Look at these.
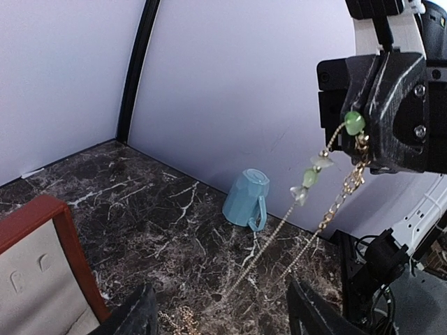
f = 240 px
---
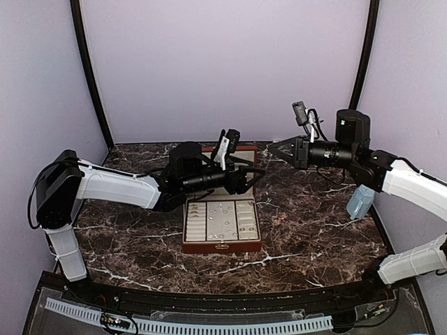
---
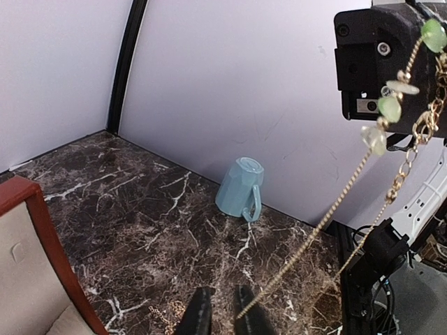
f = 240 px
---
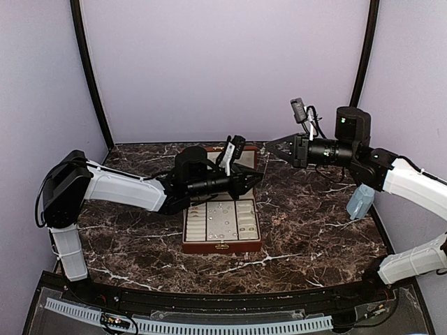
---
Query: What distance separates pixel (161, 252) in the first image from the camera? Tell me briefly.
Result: Estimated at 384mm.
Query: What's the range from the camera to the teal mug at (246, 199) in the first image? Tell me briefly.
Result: Roughly 488mm from the viewpoint.
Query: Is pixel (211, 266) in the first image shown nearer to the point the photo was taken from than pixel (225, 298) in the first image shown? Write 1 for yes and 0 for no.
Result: 0
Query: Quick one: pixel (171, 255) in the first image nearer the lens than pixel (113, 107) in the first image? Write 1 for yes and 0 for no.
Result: 1
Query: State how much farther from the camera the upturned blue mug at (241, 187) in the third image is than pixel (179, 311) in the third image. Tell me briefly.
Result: Estimated 191mm.
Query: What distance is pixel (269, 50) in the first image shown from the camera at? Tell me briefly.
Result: Looks like 520mm.
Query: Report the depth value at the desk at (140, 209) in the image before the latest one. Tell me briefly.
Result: 429mm or so.
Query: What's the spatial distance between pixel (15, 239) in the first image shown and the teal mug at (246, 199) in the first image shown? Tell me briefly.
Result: About 432mm apart.
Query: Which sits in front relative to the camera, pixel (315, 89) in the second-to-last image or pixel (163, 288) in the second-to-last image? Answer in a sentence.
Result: That's pixel (163, 288) in the second-to-last image.
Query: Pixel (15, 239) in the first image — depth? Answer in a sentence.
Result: The camera is 89mm from pixel (15, 239) in the first image.
